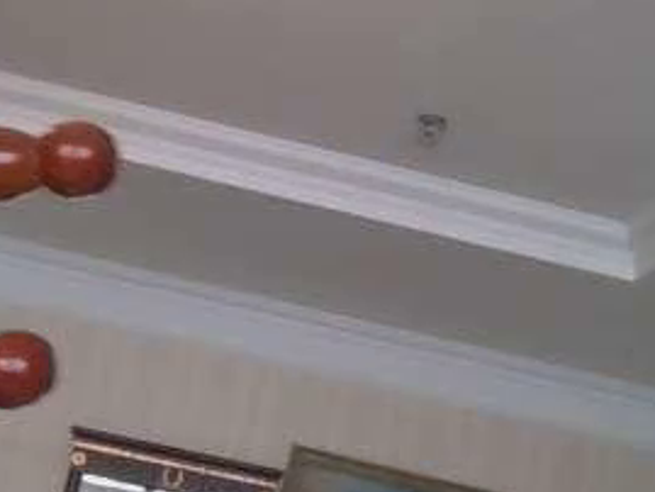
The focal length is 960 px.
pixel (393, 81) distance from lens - 2.30m
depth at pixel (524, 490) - 3.56m
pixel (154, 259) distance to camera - 3.38m
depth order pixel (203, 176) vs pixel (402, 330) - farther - Pixel (402, 330)
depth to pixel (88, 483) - 3.24m
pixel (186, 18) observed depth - 2.21m
